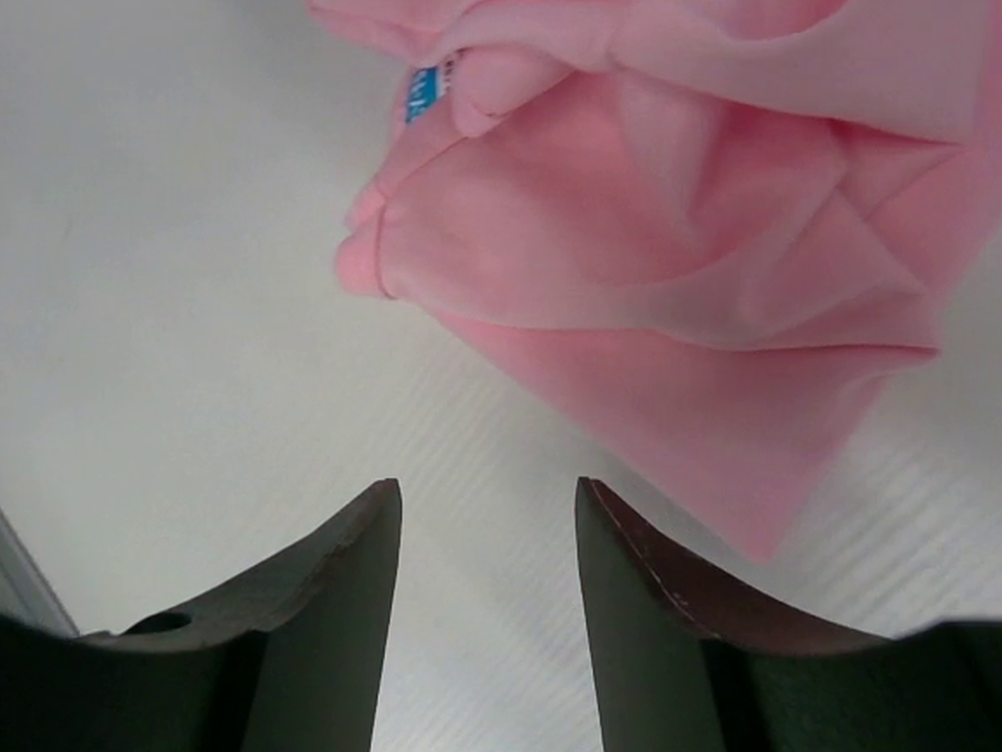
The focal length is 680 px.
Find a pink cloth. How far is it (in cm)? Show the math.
Pixel: (699, 208)
Edge pixels: (340, 274), (961, 274)
Size in the image = 961 - 340 = 621 px
Physical size ≈ 16.8 cm
Distance from the camera = focal length · physical size / size in the image = 680 · 16.8 / 621 = 18.4 cm
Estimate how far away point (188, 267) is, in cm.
27.6
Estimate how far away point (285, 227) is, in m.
0.26
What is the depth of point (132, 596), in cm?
29.4
